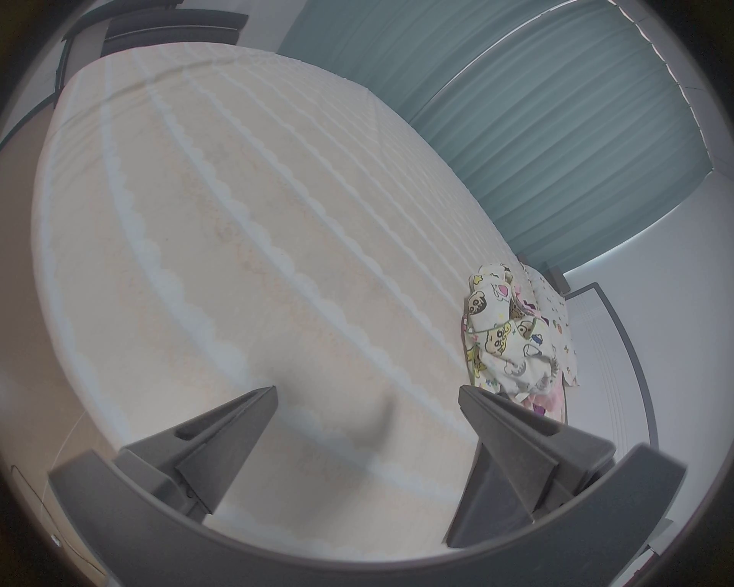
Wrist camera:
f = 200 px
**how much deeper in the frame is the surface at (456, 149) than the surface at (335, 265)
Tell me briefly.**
About 96.6 cm.

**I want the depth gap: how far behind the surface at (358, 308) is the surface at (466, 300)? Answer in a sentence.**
It's 14.2 cm deeper.

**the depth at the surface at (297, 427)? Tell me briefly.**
Estimated at 10.3 cm.

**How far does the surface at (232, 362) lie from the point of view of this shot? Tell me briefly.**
Estimated at 9.7 cm.

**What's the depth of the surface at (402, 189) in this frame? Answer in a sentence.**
The depth is 34.6 cm.

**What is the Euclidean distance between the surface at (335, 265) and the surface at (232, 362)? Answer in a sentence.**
My estimate is 11.2 cm.

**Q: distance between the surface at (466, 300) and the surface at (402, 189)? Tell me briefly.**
Roughly 23.5 cm.

